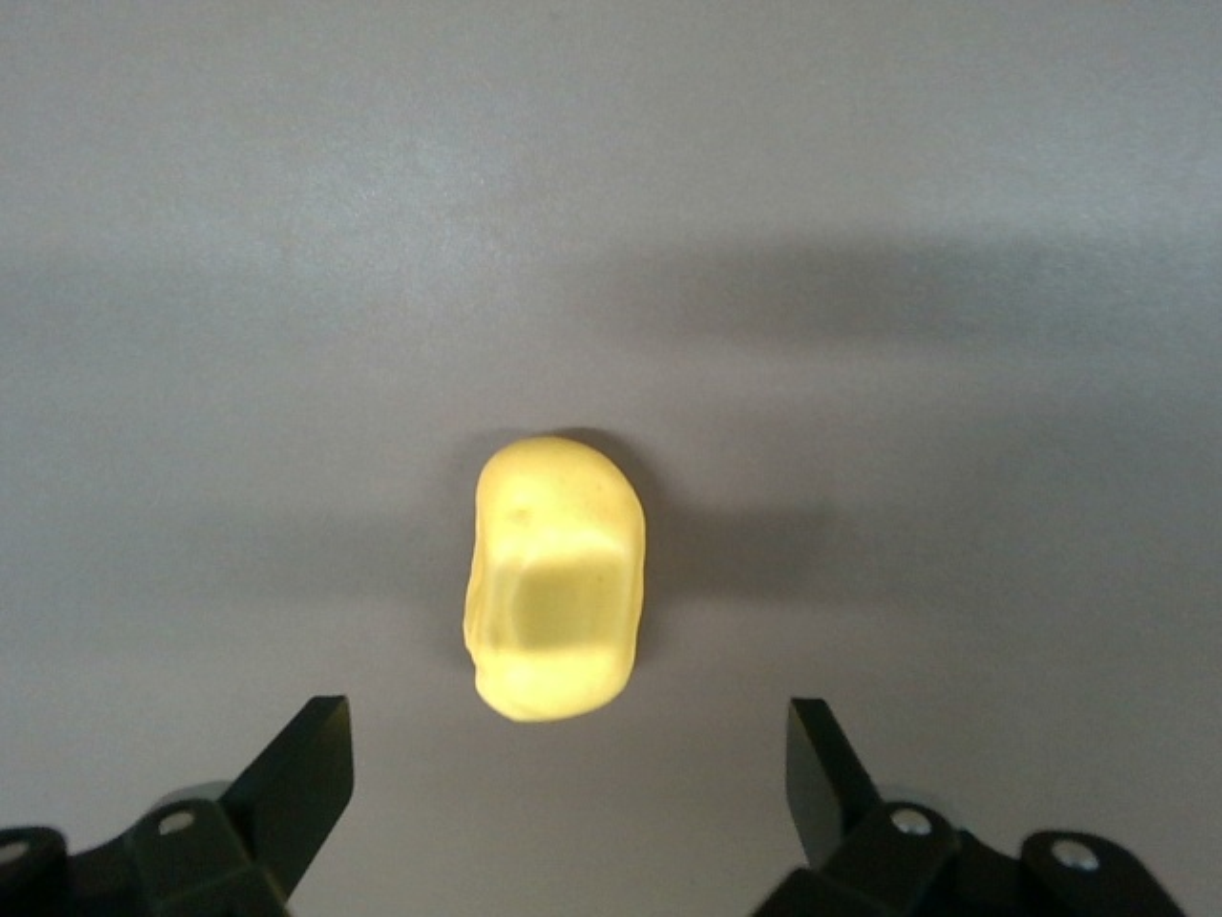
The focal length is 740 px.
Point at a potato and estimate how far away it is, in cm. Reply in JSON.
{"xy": [556, 579], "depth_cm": 21.9}
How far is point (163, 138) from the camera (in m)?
0.233
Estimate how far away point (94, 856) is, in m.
0.104
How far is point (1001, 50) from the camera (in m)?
0.211
